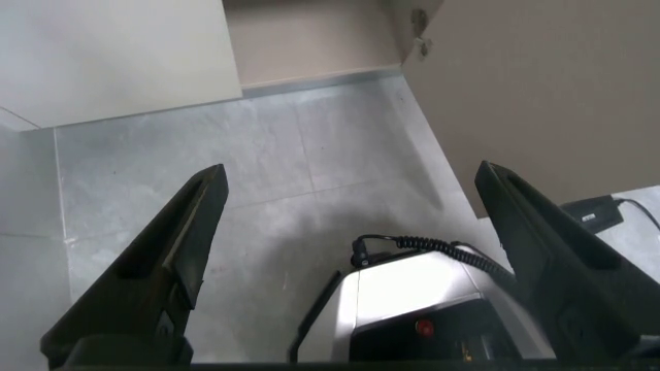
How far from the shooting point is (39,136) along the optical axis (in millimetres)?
629

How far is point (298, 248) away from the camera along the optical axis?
0.771 meters

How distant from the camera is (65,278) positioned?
2.149 feet

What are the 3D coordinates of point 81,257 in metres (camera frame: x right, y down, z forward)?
(-0.518, 0.139, 0.692)

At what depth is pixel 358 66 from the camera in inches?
28.02

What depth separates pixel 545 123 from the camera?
496 mm

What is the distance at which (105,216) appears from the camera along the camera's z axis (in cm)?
71.1

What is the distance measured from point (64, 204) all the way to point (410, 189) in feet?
2.534

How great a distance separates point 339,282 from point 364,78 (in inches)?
19.32

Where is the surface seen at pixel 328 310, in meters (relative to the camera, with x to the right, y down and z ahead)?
(-0.002, 0.194, 0.540)

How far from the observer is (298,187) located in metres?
0.791

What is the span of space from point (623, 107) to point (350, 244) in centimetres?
55.0

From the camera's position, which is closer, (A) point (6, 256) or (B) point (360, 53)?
(A) point (6, 256)

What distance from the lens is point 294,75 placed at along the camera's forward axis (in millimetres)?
680

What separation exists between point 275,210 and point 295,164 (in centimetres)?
11.9

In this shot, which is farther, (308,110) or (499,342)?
(308,110)

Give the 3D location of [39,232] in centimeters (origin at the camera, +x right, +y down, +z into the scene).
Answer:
(-53.2, 7.7, 60.7)

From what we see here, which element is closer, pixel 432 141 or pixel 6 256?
pixel 6 256

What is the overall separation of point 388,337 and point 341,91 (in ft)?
1.864

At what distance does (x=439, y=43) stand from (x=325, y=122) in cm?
30.8

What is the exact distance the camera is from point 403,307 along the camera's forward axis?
1.835 ft
